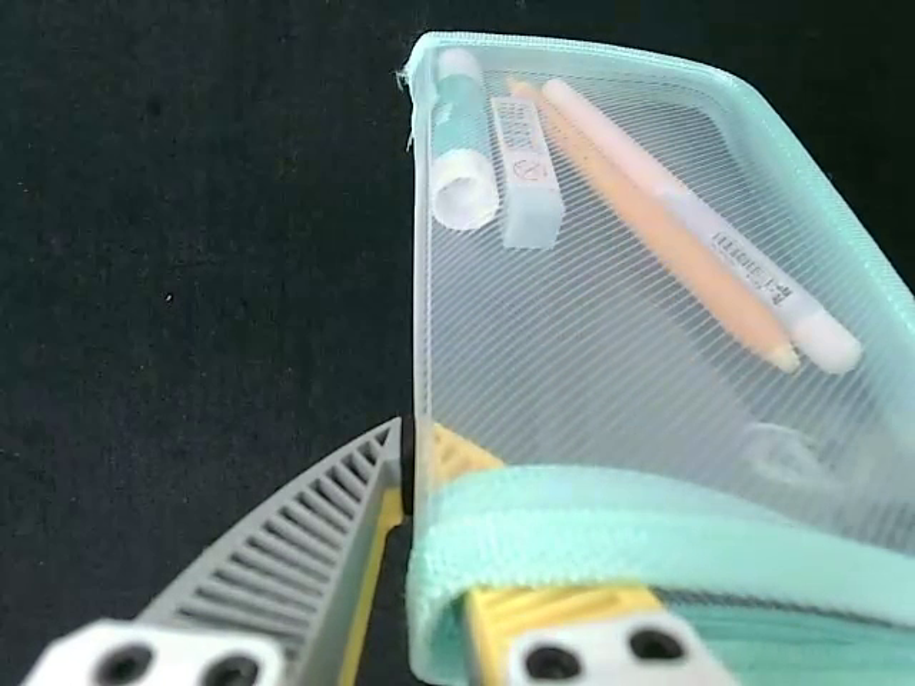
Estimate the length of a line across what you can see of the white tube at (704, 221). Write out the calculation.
Physical span ≈ 14.0 cm
Edge pixels: (564, 82), (852, 368)
Apparent span = √((852 − 564)² + (368 − 82)²) = 406 px
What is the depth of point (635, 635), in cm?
7.7
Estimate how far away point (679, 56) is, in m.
0.26
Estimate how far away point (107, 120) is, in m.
0.26
